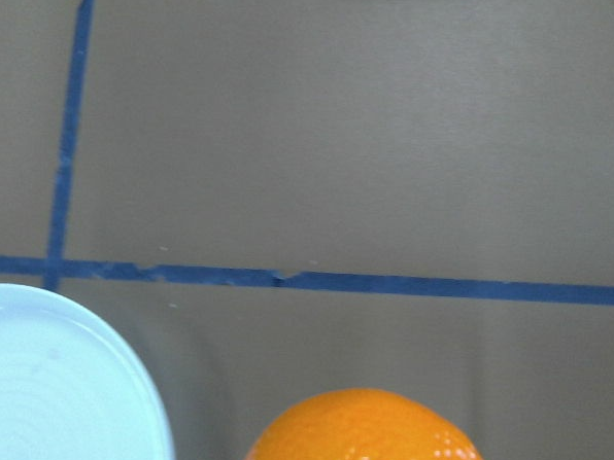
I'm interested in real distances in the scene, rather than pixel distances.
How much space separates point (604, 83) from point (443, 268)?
0.142 meters

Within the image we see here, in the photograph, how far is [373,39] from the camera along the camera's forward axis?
0.281m

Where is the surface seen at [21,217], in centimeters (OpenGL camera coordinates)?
(-16.7, 0.7, -28.0)

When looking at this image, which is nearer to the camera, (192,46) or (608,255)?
(608,255)

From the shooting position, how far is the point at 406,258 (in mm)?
259

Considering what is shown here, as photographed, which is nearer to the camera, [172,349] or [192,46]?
[172,349]

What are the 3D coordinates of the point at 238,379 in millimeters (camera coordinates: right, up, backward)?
(-37, -80, -257)

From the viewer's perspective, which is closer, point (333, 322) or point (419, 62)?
point (333, 322)

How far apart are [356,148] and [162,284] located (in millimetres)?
134

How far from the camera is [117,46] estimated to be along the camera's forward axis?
293 millimetres

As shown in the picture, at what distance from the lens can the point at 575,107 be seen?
0.266 meters

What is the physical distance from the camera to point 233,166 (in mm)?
276

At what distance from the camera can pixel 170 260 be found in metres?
0.270

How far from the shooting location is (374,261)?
0.260 metres

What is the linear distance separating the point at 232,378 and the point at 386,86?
185mm

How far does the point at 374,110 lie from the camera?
27.4cm

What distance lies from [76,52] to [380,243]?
0.219 metres
